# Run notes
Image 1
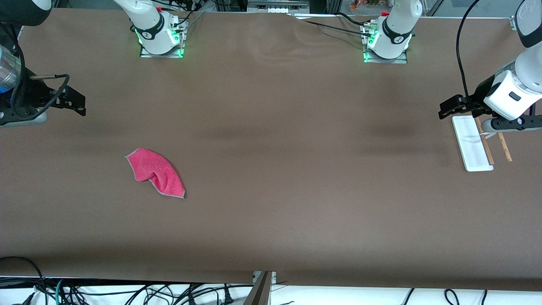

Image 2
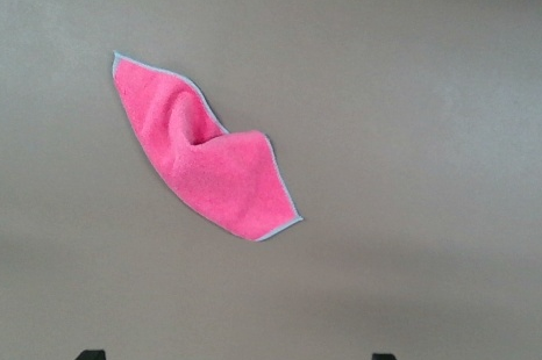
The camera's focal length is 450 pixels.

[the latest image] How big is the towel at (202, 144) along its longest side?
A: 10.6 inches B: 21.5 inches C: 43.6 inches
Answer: A: 10.6 inches
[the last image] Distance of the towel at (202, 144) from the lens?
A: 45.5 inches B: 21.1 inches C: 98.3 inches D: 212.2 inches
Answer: B: 21.1 inches
